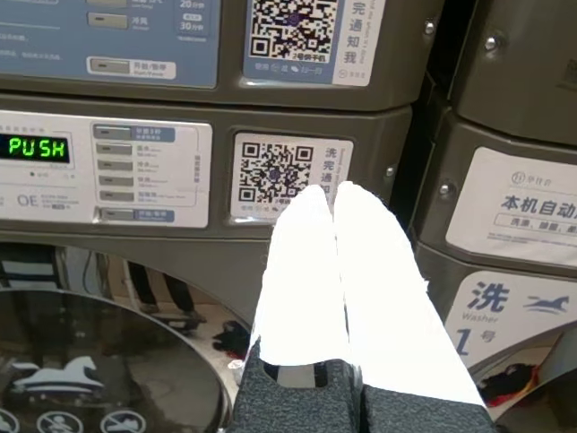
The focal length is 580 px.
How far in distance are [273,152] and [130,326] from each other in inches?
10.13

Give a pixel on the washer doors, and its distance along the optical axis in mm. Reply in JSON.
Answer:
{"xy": [21, 387], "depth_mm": 658}

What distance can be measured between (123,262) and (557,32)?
414mm

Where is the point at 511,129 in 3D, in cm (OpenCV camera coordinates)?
(18.0, -7.0, 47.5)

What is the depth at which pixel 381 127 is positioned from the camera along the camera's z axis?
0.493 m

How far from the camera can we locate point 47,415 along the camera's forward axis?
682 mm

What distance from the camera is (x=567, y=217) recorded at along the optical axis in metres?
0.517

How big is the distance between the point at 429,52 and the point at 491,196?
13.6cm

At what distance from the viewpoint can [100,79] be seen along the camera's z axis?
436 mm

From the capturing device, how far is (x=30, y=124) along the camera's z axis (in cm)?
45.3

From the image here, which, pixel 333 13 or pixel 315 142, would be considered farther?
pixel 315 142

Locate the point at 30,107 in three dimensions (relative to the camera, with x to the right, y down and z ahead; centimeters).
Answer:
(-19.8, -8.4, 44.7)

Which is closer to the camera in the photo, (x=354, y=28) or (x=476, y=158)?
(x=354, y=28)

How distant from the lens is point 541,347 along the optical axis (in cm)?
61.9

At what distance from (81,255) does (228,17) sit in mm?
264

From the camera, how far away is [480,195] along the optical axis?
513 mm

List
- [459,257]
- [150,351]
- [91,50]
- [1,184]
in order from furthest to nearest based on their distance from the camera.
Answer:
[150,351] → [459,257] → [1,184] → [91,50]

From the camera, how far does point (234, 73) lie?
1.465 feet
